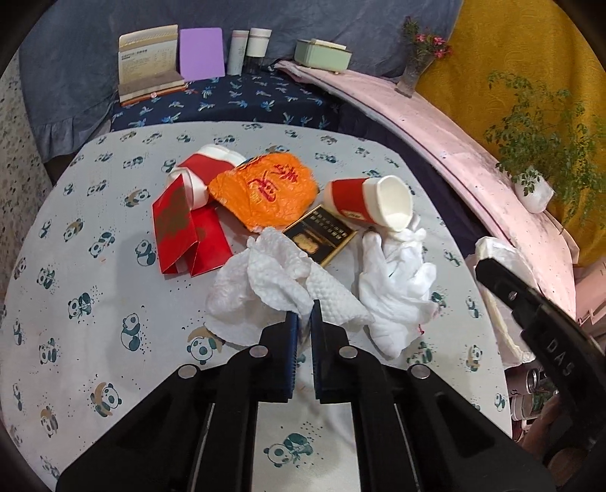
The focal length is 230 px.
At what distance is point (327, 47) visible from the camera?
0.62 meters

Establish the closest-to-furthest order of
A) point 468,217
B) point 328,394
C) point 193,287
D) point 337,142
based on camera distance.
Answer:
1. point 328,394
2. point 193,287
3. point 337,142
4. point 468,217

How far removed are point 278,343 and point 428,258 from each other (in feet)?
0.86

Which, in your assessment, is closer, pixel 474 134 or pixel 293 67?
pixel 293 67

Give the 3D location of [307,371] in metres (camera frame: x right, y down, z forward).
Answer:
(0.003, 0.104, 0.174)

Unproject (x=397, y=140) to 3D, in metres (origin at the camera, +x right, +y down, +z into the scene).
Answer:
(0.253, -0.283, 0.549)

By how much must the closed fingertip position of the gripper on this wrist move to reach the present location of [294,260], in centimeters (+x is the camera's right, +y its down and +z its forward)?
(-0.5, -2.7, 0.0)

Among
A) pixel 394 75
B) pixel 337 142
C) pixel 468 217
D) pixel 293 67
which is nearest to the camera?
pixel 337 142

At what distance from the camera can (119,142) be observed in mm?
296

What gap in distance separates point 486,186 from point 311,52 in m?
0.72

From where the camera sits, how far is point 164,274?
0.591ft

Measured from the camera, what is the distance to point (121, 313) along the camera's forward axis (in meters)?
0.16

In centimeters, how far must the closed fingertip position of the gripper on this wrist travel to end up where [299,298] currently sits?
2.1

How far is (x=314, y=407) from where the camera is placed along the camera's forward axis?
0.511ft

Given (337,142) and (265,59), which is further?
(265,59)

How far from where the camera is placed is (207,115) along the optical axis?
0.46m

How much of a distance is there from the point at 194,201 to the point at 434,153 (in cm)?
51.0

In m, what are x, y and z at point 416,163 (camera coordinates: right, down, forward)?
(0.317, -0.232, 0.574)

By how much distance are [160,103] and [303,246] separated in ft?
1.92

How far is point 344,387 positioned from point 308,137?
409mm

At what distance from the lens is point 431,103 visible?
0.94 metres

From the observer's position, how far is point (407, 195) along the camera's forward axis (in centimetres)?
22.6

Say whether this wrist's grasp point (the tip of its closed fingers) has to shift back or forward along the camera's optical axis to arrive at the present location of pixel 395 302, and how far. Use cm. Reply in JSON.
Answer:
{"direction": "forward", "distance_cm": 7.2}

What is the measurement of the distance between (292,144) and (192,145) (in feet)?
0.54

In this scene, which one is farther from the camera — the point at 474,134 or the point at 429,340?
the point at 474,134

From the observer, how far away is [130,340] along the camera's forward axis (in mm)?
147

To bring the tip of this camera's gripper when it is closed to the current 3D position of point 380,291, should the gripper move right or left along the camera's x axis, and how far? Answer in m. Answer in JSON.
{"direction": "right", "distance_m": 0.072}
